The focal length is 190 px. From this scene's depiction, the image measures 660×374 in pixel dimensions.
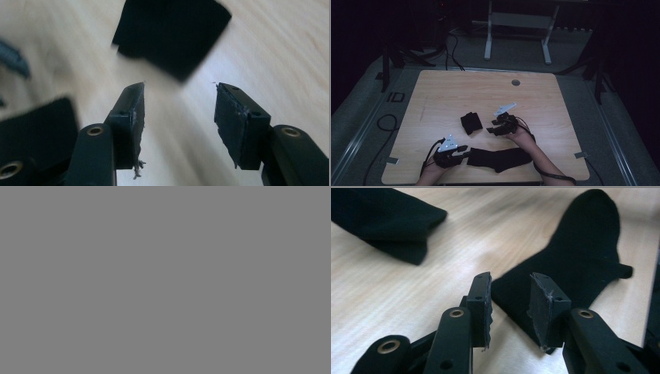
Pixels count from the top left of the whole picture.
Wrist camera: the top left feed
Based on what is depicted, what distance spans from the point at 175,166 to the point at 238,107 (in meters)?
0.090

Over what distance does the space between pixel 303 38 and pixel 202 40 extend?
0.096m

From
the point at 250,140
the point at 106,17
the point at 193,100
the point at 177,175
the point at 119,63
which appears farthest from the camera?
the point at 106,17

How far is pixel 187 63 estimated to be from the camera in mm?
182

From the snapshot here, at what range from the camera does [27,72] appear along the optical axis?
15.5 cm

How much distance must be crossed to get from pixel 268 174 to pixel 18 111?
0.209m

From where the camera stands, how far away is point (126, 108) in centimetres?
7.7

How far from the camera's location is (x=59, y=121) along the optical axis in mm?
172

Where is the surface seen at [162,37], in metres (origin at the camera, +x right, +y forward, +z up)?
(-0.001, 0.176, 0.051)

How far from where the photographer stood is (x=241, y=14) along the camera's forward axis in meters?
0.200

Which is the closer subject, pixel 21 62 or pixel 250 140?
pixel 250 140

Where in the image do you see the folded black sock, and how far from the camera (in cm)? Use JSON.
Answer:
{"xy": [173, 26], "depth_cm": 17.7}

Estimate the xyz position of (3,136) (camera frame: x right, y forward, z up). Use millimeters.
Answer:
(-146, 171, -40)

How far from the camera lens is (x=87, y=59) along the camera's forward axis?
0.197 m

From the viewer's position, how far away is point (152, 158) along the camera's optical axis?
6.01 inches

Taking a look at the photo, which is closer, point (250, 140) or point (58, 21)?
point (250, 140)

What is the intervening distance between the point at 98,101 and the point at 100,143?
120 mm

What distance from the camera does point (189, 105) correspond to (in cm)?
16.7
